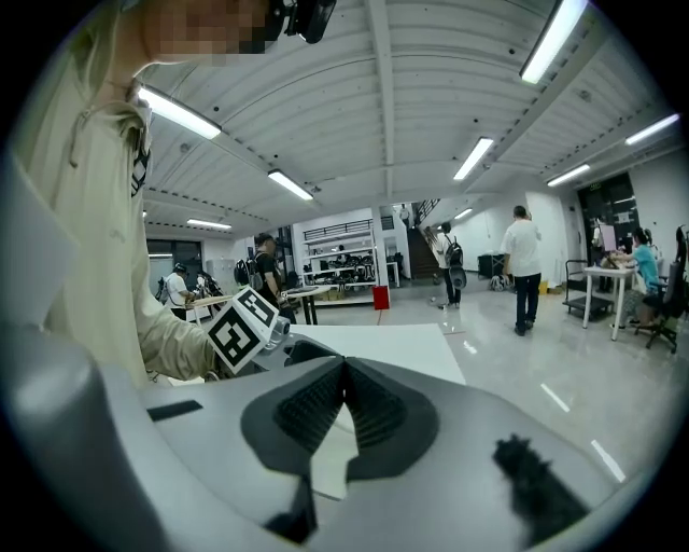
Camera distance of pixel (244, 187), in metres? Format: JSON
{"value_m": 2.70}
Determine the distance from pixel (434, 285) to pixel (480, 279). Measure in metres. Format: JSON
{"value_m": 1.68}
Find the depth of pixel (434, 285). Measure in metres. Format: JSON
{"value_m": 4.35}
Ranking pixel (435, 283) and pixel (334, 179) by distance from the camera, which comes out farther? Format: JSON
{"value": "pixel (435, 283)"}
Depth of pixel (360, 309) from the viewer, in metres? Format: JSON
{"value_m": 3.80}
